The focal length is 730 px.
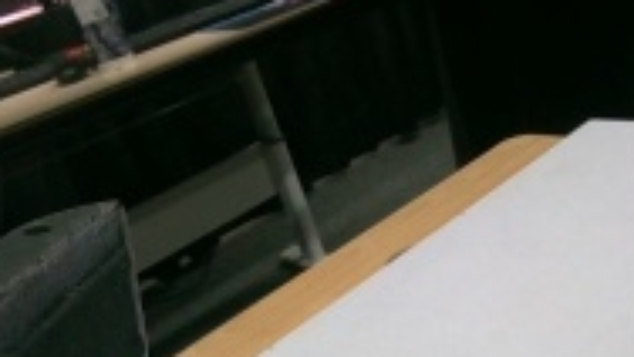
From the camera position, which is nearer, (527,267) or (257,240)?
(527,267)

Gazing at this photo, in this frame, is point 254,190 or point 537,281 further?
point 254,190

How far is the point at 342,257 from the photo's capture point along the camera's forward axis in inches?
24.57

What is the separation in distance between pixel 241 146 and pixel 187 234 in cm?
50.4

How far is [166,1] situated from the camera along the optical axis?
197.0 cm

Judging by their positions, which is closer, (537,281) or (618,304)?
(618,304)

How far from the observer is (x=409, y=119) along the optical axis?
2814 mm

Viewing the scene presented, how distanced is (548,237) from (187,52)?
0.930 meters

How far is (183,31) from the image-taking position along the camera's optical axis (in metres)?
1.565

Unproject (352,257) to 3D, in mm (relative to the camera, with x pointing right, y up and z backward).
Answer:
(31, -67, -618)

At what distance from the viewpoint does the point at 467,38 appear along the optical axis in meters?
1.571

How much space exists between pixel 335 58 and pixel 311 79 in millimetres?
118

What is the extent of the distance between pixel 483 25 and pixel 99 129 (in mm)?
1010

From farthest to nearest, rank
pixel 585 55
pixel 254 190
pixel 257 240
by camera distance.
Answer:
1. pixel 257 240
2. pixel 254 190
3. pixel 585 55

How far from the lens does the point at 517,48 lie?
5.125ft

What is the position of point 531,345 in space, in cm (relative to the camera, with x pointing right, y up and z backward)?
(12.3, -9.6, -40.1)

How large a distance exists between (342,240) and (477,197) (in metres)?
1.530

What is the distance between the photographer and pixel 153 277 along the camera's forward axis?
223.3 cm

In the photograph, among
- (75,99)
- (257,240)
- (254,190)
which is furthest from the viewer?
(257,240)

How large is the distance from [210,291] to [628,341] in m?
1.818

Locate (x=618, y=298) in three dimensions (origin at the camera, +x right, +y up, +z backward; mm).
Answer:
(183, -72, -417)

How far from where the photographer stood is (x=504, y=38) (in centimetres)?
155.2

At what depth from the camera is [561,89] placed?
1.624 meters
